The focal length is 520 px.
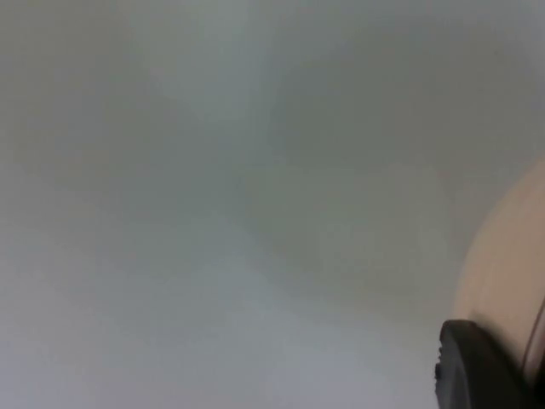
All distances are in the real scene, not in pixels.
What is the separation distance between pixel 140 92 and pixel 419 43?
4.32 inches

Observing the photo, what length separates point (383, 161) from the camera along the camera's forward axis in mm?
212

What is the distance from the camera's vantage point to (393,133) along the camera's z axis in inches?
8.31

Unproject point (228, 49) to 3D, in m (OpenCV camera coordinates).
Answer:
(-0.018, -0.061, 0.197)

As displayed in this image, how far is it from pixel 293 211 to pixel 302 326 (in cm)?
4.9

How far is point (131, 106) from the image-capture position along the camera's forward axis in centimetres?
19.4

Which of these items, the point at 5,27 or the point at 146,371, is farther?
the point at 146,371

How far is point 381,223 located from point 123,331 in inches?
4.42

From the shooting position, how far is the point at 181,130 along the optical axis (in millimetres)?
198

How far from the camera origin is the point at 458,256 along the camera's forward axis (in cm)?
22.3

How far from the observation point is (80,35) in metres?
0.188

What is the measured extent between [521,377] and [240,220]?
0.131 metres

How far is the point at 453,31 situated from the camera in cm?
20.9

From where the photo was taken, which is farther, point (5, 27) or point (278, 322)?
point (278, 322)

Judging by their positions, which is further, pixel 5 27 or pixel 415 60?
pixel 415 60

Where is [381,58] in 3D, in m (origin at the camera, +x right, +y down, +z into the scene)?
(0.042, -0.061, 0.206)

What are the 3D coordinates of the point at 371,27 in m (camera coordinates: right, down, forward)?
(0.037, -0.072, 0.204)

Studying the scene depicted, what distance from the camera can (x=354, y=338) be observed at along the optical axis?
0.727 feet

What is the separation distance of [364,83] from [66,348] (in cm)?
15.5

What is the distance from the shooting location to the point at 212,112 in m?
0.199

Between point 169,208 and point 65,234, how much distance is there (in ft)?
0.130
